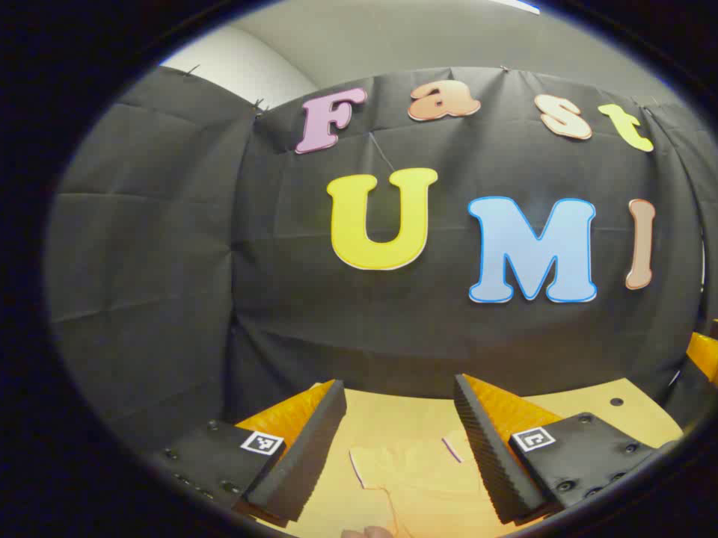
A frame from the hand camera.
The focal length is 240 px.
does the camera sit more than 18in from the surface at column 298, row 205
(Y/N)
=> Y
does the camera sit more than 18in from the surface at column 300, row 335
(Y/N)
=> Y
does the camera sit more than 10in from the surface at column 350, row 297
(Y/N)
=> Y
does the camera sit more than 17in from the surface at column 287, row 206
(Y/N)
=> Y
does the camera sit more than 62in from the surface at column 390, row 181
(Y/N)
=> N
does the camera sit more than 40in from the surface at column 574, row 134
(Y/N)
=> N
